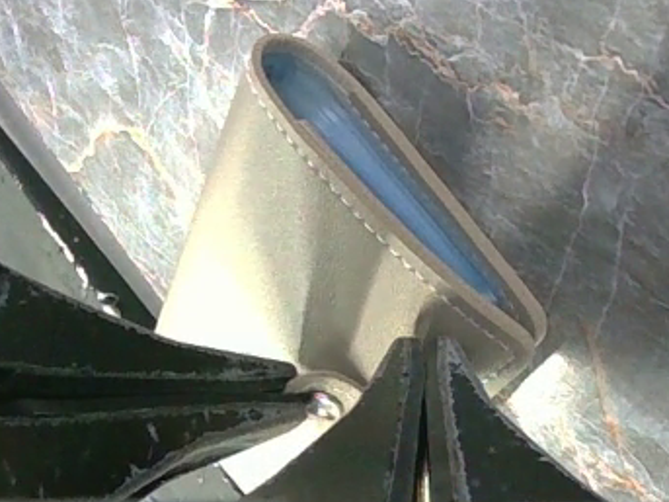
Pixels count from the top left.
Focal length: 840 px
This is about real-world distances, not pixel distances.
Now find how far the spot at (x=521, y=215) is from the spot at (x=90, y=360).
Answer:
7.1cm.
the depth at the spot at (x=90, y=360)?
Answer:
12.1cm.
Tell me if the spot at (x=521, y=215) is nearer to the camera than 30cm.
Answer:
Yes.
